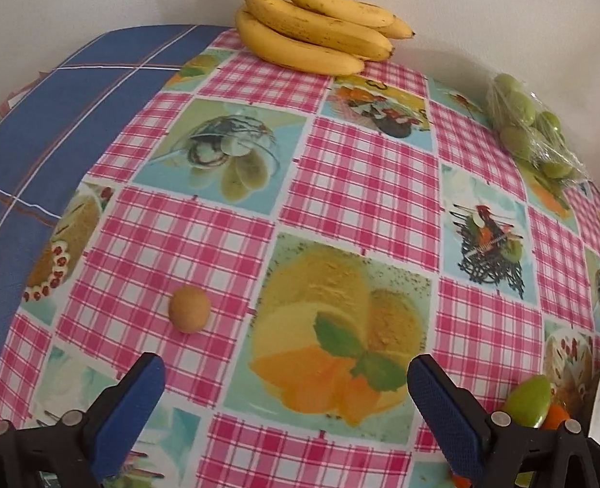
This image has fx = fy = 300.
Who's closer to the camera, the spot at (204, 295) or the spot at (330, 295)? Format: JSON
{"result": "spot at (204, 295)"}

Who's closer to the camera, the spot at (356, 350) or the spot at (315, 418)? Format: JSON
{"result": "spot at (315, 418)"}

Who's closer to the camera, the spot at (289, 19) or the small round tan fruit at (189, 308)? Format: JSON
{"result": "small round tan fruit at (189, 308)"}

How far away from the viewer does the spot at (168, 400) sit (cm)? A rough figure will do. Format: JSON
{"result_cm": 14}

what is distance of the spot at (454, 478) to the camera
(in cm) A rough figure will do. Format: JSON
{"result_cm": 13}

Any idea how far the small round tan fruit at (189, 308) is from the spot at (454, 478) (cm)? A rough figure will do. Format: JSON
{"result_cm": 20}

